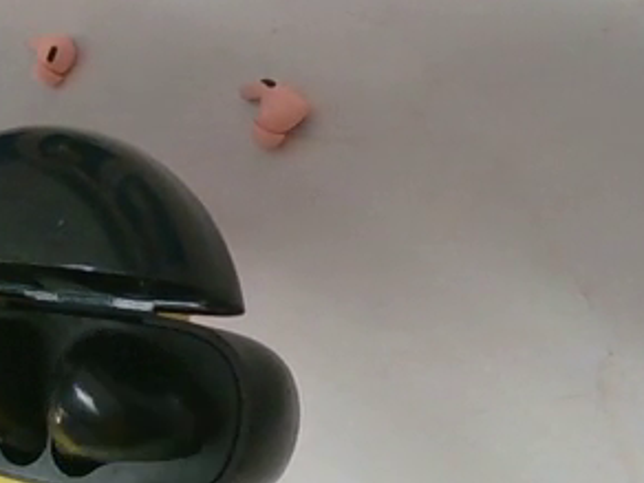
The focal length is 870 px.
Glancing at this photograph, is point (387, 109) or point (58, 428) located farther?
point (387, 109)

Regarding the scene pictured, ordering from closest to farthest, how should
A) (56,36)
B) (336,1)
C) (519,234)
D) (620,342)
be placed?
(620,342), (519,234), (336,1), (56,36)

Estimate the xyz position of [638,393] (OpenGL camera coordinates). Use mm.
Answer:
(80, -39, -228)

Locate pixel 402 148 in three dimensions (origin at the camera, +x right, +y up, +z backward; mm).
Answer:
(25, 30, -280)

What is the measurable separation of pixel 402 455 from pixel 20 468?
17.0 centimetres

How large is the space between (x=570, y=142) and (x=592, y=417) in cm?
7.8

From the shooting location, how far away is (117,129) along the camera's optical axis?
343mm

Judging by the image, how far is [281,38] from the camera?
317 millimetres

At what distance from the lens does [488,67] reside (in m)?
0.275

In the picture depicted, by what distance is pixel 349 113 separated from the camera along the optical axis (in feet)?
0.964

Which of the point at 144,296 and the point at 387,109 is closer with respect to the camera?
the point at 144,296

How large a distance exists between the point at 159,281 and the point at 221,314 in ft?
0.040

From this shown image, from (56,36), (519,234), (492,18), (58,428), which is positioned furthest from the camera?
(56,36)

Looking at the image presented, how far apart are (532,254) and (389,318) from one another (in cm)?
4.6

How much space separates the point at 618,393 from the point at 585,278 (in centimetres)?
3.2

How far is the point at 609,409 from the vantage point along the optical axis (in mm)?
229

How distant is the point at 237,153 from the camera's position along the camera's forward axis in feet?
1.022

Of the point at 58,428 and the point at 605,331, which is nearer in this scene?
the point at 58,428

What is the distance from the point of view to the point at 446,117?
0.907 feet

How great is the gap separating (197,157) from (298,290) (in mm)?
71

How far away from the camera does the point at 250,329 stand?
28.6 cm

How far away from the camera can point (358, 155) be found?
0.287 m

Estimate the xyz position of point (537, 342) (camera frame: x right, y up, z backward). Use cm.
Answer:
(5.8, -2.8, -24.3)
